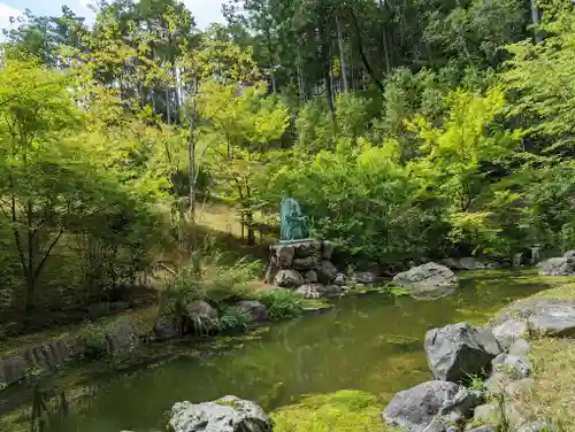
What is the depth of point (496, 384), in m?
3.98
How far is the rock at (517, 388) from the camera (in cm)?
364.1
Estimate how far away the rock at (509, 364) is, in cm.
409.4
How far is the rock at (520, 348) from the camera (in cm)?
460.9
